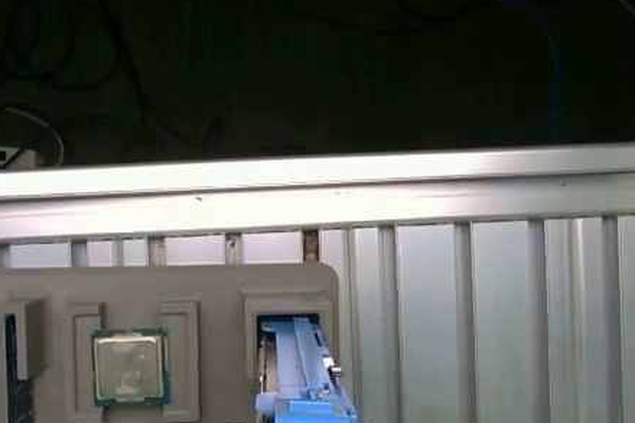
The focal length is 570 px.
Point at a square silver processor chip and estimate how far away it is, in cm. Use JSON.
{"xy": [129, 357], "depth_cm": 27.5}
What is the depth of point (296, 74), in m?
1.120
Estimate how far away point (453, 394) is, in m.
0.302
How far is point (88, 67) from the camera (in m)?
1.114
